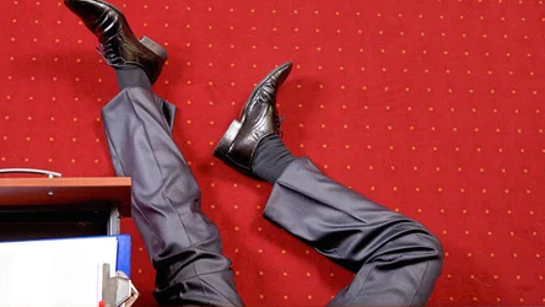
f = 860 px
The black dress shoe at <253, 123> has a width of 0.10 metres.
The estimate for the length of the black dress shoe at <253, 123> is 0.26 metres.
